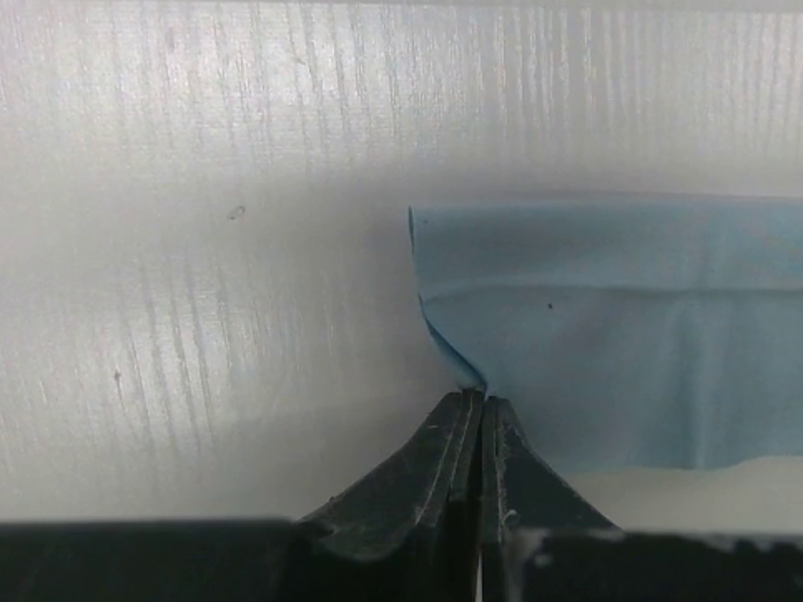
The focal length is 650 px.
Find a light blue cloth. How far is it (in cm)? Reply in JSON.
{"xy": [679, 333], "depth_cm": 16.2}
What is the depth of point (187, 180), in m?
0.13
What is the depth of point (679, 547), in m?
0.03
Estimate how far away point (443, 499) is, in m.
0.08
